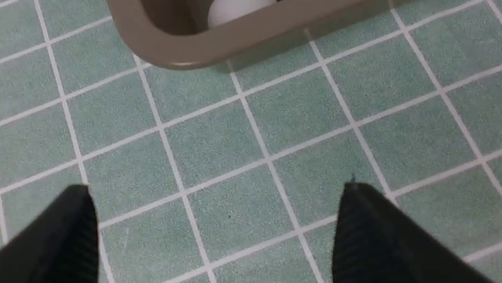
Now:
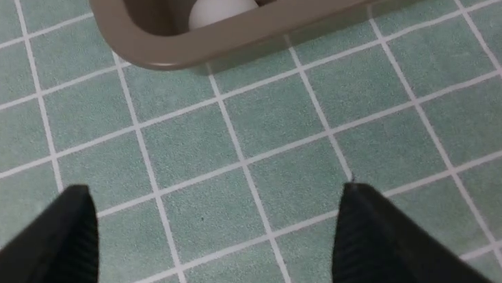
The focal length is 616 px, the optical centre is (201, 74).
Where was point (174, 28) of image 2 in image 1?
[194, 27]
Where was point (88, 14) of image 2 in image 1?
[107, 17]
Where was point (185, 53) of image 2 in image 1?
[204, 51]
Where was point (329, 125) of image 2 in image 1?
[353, 118]
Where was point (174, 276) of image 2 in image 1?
[204, 274]
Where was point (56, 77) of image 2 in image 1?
[79, 80]
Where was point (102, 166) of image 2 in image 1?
[128, 167]
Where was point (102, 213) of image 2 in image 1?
[129, 214]
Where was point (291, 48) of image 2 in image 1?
[311, 42]
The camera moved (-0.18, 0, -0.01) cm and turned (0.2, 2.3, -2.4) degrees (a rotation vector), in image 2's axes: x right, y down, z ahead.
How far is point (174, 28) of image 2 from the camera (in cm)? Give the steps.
Same point in image 1: (194, 27)
Lens distortion: small
Without the rotation = (194, 27) rotated by (-0.2, -2.3, 2.4) degrees = (171, 28)
Parallax in x = 171 - 174 = -3 px, too small to triangulate
Depth by eye ≈ 35.1 cm
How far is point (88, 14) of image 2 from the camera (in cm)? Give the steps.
Same point in image 1: (107, 17)
Lens distortion: small
Without the rotation = (107, 17) rotated by (-0.2, -2.3, 2.4) degrees = (84, 14)
Parallax in x = 84 - 88 = -4 px, too small to triangulate
Depth by eye ≈ 36.7 cm
